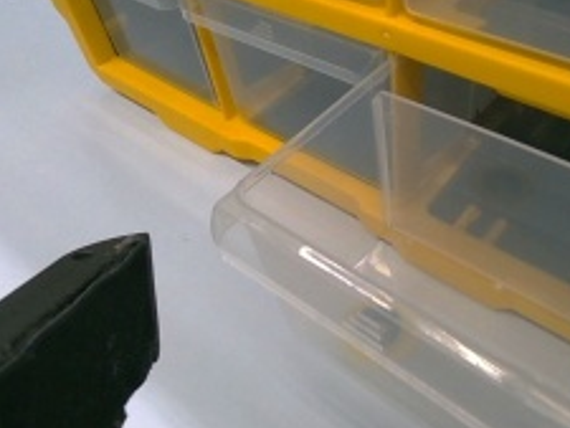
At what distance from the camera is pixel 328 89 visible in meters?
0.245

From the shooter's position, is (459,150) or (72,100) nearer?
(459,150)

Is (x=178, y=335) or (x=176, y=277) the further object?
(x=176, y=277)

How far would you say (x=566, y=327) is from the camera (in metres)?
0.206

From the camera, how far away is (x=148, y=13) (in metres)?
0.319

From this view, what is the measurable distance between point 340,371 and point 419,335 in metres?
0.113

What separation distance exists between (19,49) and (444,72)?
402 millimetres

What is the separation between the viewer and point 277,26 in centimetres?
22.7

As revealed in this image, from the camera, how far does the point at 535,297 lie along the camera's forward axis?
203 mm

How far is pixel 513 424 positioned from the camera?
0.112 meters

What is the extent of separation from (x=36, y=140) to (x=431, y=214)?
282 mm

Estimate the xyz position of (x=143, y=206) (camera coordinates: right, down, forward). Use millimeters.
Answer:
(-77, -4, 322)

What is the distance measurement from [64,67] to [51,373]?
424 millimetres

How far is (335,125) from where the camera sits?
185 mm

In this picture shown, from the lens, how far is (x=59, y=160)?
1.198ft

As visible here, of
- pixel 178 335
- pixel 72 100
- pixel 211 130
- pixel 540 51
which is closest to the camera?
pixel 540 51

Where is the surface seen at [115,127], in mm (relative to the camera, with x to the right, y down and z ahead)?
(-108, -56, 379)
